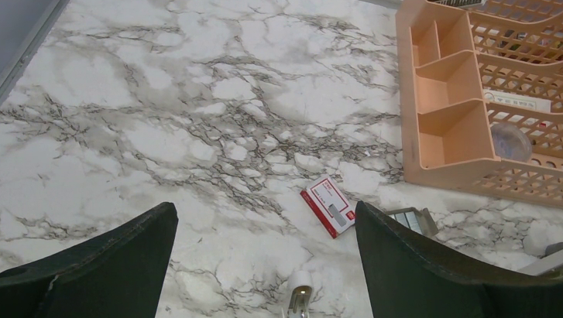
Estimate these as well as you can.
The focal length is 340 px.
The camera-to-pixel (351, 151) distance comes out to 448 mm.
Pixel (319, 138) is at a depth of 449 mm.
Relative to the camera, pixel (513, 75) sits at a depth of 485 mm.
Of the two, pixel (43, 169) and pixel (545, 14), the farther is pixel (545, 14).
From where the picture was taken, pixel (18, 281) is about 61 mm away.
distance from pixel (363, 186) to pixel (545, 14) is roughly 426 mm
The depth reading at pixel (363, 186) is 427 mm.
